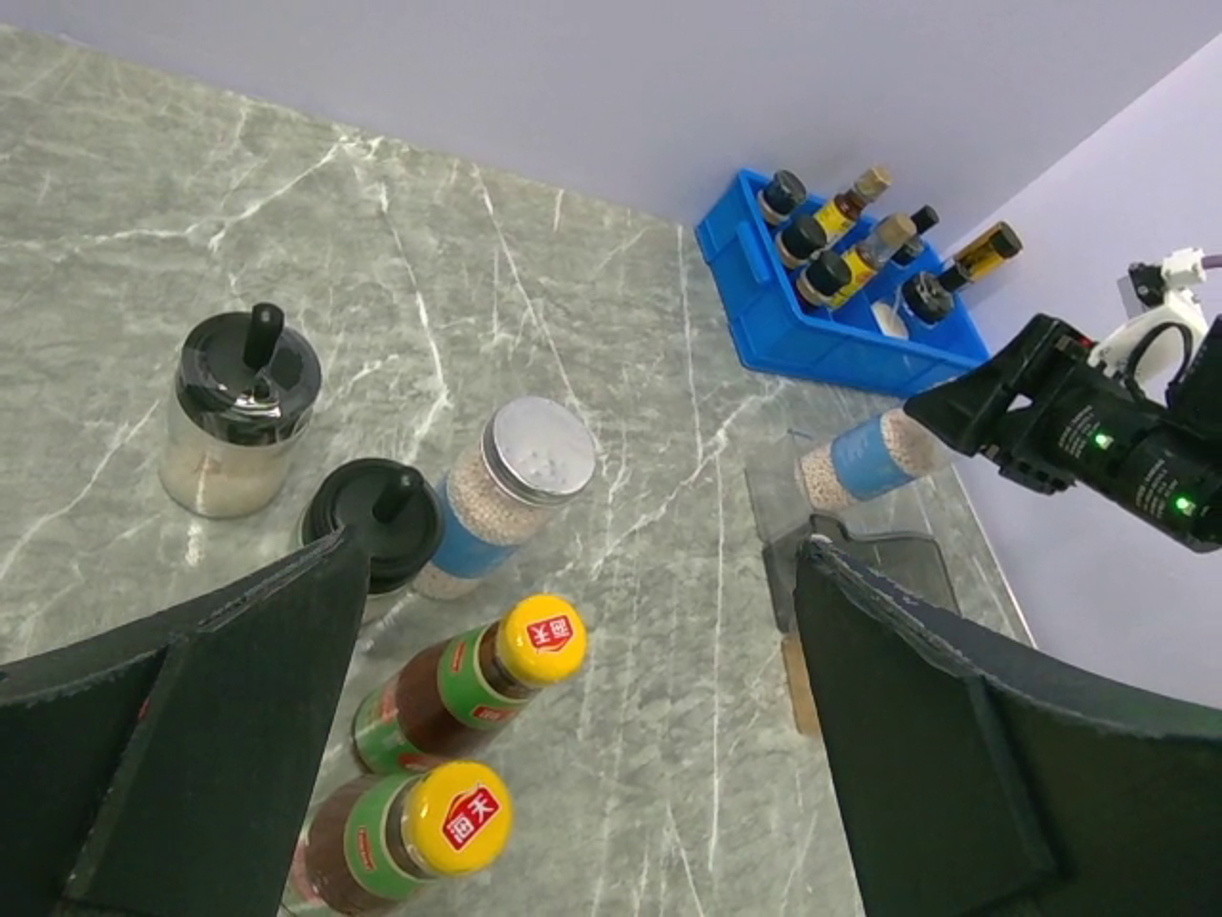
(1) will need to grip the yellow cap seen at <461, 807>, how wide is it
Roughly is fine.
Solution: 0.03 metres.
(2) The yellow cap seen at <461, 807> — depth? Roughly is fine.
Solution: 0.23 metres.
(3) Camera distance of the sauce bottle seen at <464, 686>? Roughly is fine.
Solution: 0.30 metres.
